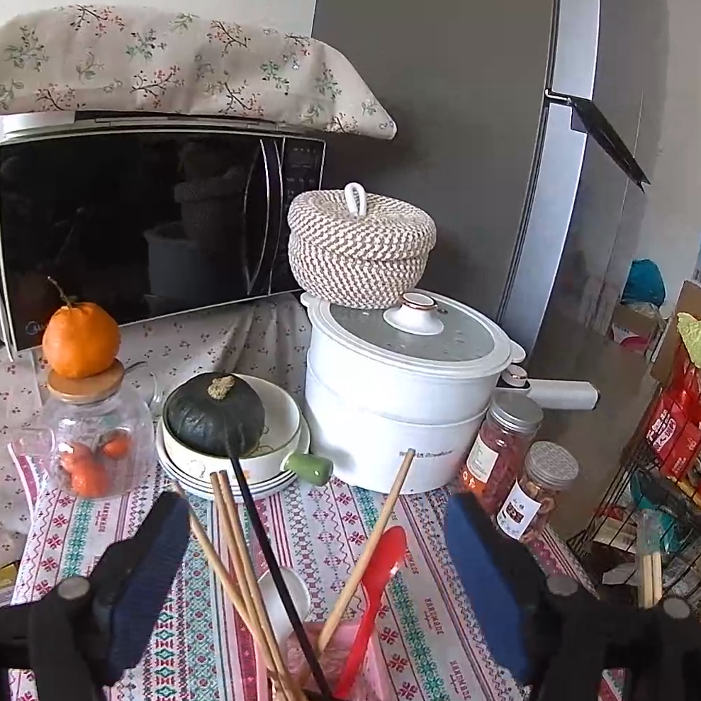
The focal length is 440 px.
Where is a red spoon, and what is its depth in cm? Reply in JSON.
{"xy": [388, 557], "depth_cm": 24.0}
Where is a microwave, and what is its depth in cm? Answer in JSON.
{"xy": [151, 218], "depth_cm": 46.2}
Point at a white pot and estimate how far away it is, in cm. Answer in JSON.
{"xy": [399, 378], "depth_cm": 39.1}
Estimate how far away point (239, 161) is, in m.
0.497
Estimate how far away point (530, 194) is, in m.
0.526
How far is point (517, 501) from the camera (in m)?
0.399
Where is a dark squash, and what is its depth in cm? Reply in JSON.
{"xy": [214, 413], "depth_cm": 41.3}
